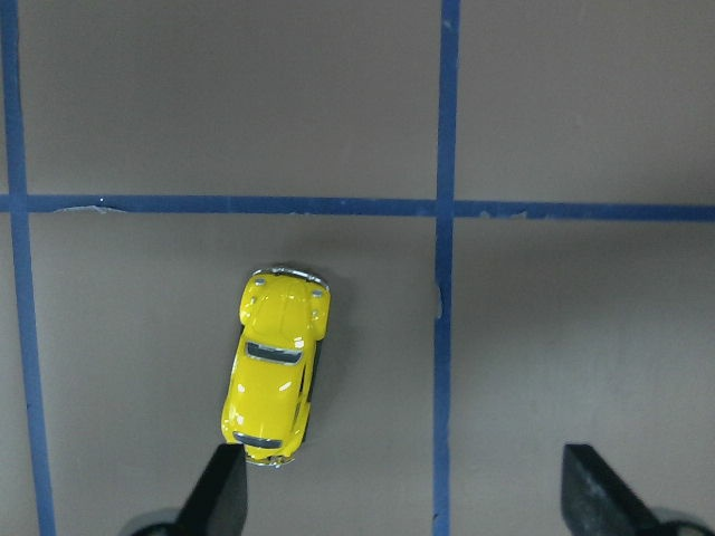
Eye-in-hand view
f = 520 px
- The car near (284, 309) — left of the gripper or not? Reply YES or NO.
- YES
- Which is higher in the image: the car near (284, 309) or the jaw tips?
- the car near (284, 309)
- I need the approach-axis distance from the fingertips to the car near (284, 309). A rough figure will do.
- roughly 11cm
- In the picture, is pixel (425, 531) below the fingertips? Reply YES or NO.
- YES
